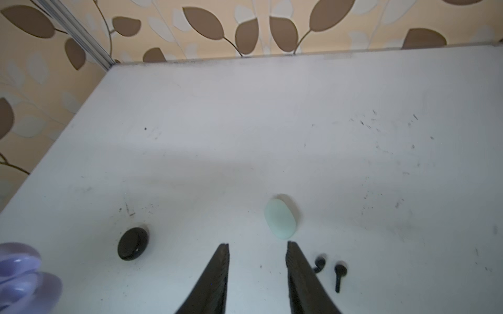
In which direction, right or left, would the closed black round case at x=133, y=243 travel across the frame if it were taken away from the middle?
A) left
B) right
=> A)
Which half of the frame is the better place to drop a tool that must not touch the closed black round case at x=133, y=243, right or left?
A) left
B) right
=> B)
